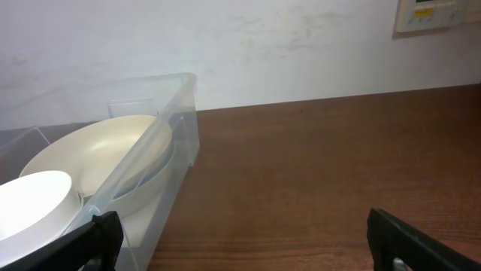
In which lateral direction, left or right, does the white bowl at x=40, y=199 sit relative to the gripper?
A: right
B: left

B: left

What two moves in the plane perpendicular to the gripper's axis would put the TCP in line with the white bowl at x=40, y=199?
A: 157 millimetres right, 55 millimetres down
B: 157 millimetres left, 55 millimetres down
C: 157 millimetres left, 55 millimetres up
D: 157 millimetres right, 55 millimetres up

B: 157 millimetres left, 55 millimetres down

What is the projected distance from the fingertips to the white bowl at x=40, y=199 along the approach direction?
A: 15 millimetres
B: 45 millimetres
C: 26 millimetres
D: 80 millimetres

D: 80 millimetres

